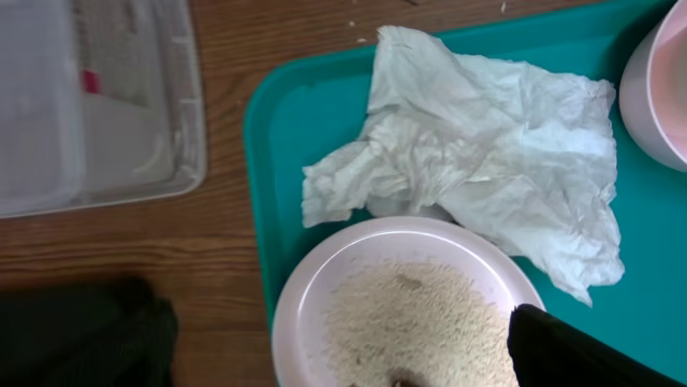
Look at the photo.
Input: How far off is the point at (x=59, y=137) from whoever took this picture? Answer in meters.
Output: Depth: 0.173 meters.
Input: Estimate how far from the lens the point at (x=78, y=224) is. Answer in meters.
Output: Looks like 0.298 meters.
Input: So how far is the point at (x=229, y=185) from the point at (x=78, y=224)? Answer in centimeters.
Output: Around 14.5 centimeters.
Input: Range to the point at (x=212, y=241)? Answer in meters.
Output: Somewhere near 0.278 meters.
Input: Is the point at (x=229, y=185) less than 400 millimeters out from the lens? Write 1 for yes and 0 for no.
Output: 1
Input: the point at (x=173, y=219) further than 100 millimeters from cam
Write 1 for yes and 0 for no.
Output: 1
